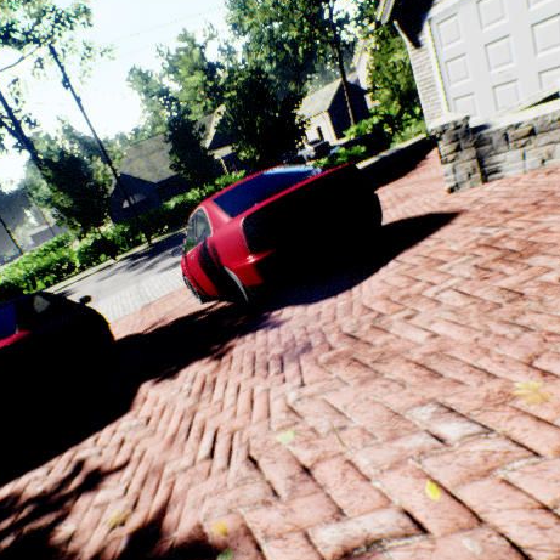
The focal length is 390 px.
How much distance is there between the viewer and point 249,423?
256cm

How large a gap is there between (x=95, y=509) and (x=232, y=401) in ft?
3.71

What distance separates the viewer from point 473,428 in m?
1.90

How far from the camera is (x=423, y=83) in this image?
10919 mm

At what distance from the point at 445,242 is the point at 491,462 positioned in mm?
2607

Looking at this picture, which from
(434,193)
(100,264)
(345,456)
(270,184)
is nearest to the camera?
(345,456)

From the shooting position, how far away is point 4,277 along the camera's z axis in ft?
78.4

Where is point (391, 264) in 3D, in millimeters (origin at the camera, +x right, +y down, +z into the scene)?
(1102, -162, 3958)

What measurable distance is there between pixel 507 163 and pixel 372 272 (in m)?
2.42

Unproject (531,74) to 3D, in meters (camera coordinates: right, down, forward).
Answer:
(5.36, -4.41, 8.64)

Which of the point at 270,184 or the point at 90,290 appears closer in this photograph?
the point at 270,184

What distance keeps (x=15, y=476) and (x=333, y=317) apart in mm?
3302

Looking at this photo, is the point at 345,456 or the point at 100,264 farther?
the point at 100,264

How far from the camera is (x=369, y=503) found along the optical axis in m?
1.74

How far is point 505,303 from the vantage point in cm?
268

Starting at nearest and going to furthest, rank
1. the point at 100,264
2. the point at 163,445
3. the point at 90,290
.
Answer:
the point at 163,445 → the point at 90,290 → the point at 100,264

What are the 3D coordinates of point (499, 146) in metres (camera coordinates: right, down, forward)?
(2.65, -1.63, 4.88)

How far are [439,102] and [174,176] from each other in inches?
1162

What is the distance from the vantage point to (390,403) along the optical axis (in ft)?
7.32

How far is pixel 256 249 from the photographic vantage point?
13.3 ft

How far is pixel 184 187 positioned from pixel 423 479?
126ft

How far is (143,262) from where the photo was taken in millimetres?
19566

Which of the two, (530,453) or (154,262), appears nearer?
(530,453)
